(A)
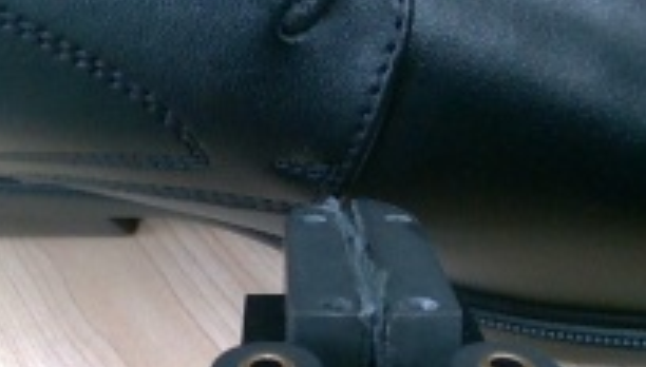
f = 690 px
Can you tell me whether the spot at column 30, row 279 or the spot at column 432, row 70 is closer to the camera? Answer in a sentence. In the depth comparison of the spot at column 30, row 279 and the spot at column 432, row 70, the closer one is the spot at column 432, row 70.
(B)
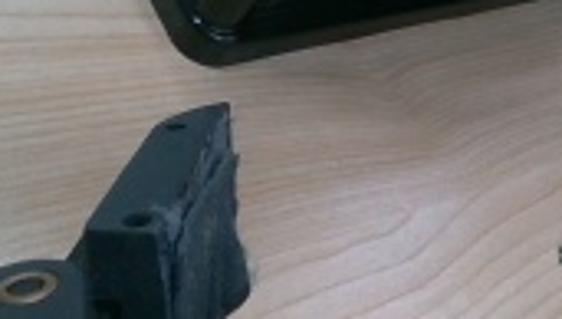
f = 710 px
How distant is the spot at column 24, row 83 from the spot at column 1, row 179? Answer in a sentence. The real-world distance between the spot at column 1, row 179 and the spot at column 24, row 83 is approximately 28 mm.
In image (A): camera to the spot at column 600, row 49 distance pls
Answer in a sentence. As far as I can tell, the spot at column 600, row 49 is 102 mm from the camera.
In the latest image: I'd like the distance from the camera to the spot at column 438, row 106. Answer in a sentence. The spot at column 438, row 106 has a depth from the camera of 254 mm.
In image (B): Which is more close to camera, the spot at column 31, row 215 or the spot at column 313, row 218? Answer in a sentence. When the spot at column 31, row 215 and the spot at column 313, row 218 are compared by distance to the camera, the closer is the spot at column 31, row 215.
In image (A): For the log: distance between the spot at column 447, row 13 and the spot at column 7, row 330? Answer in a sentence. Between the spot at column 447, row 13 and the spot at column 7, row 330, the distance is 136 mm.
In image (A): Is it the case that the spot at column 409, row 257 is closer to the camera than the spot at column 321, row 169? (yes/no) Yes
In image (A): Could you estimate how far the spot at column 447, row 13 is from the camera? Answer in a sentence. From where the picture was taken, the spot at column 447, row 13 is about 101 mm away.
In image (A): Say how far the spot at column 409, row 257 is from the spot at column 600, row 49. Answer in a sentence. As the crow flies, the spot at column 409, row 257 to the spot at column 600, row 49 is 43 mm.
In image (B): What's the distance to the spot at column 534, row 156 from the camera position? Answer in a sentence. The picture puts the spot at column 534, row 156 at a depth of 266 mm.
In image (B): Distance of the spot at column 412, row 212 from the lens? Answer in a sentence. The distance from the camera to the spot at column 412, row 212 comes out to 225 mm.
